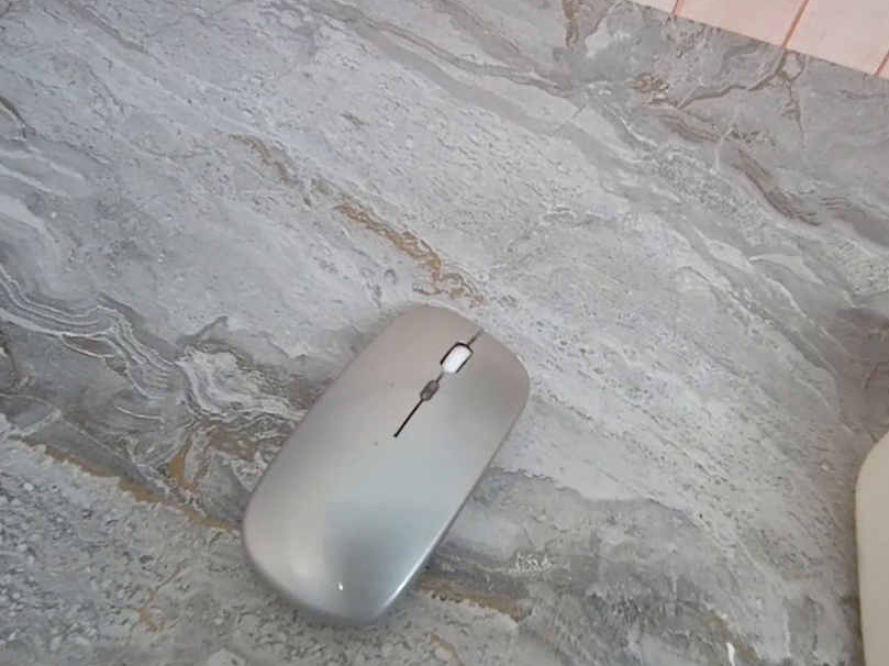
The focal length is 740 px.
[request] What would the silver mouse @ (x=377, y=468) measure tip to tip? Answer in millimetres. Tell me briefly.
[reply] A ruler laid along the silver mouse @ (x=377, y=468) would read about 103 mm.
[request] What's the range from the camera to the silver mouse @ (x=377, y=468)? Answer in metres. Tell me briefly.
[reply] The estimated depth of the silver mouse @ (x=377, y=468) from the camera is 0.221 m.
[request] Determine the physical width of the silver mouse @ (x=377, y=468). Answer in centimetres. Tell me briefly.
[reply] From the image, the width of the silver mouse @ (x=377, y=468) is estimated at 5.4 cm.
